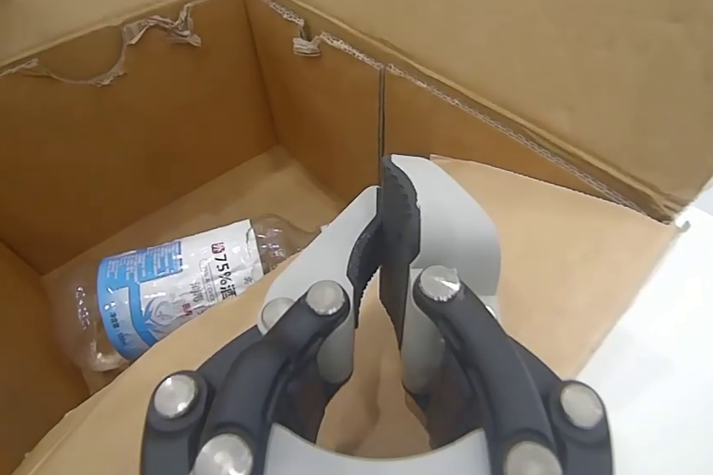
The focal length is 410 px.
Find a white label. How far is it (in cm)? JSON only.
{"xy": [154, 289], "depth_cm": 24.4}
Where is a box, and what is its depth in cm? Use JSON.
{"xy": [578, 4], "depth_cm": 15.9}
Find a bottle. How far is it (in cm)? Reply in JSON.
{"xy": [117, 307], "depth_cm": 23.7}
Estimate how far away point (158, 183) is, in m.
0.33
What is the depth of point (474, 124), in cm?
19.5
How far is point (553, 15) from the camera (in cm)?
16.5
